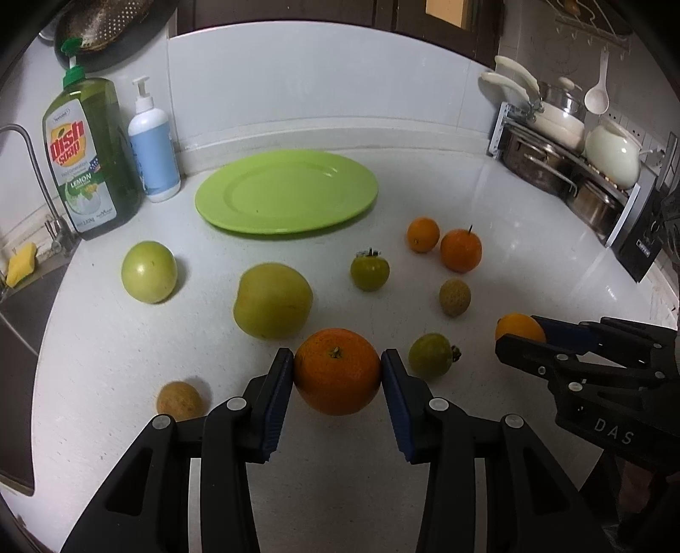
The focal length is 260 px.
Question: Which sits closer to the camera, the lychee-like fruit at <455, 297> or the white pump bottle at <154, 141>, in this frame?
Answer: the lychee-like fruit

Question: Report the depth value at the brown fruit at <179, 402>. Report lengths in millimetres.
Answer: 113 millimetres

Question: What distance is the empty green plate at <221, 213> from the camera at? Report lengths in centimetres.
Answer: 24.5 centimetres

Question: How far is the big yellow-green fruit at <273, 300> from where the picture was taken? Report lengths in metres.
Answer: 0.143 metres

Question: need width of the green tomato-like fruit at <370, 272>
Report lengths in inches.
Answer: 1.2 inches

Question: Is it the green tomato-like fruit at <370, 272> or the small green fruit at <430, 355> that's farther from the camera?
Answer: the green tomato-like fruit

